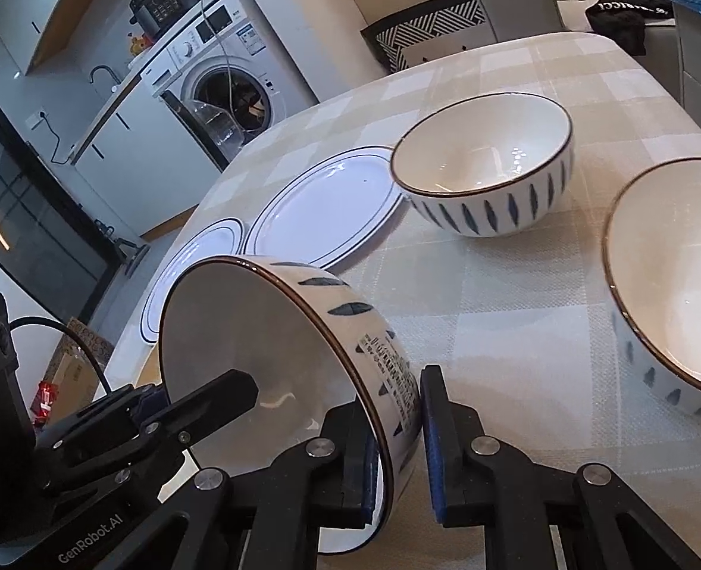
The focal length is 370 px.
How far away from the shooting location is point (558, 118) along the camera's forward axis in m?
0.177

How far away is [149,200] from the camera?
6.492 feet

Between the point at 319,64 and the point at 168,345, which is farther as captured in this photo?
the point at 319,64

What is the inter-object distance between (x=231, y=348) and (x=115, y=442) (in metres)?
0.086

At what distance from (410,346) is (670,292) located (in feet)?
0.489

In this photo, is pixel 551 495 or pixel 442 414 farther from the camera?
pixel 442 414

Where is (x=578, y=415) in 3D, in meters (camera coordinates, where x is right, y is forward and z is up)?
(0.100, 0.133, -0.059)

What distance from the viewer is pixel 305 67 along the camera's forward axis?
1104 mm

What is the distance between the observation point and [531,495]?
5.6cm

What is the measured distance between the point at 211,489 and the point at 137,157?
2.140m

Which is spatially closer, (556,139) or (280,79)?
(556,139)

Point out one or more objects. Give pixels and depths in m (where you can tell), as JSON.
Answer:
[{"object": "gold-rimmed plate", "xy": [320, 214], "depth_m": 0.348}, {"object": "dark-rimmed plate", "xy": [201, 249]}]

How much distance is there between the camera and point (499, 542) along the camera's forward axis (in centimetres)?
4.8

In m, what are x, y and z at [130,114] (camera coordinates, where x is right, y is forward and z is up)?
(-1.131, 1.445, 0.840)

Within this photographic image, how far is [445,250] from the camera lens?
239 mm

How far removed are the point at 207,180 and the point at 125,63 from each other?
109.8 centimetres

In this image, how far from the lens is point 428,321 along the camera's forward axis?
211 millimetres

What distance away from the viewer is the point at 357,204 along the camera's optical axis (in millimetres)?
327
